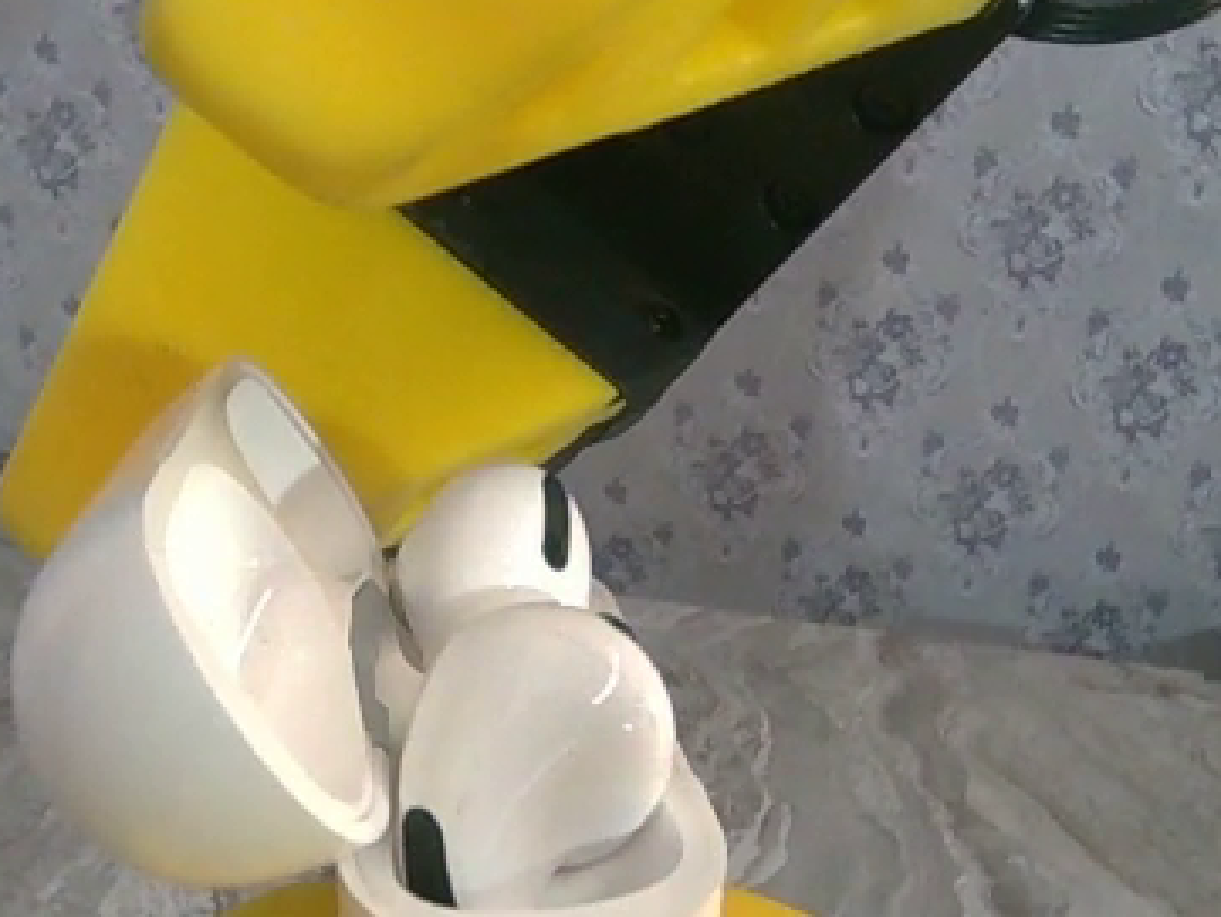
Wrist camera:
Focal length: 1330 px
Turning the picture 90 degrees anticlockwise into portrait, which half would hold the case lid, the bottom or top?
bottom
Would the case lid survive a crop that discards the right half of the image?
yes
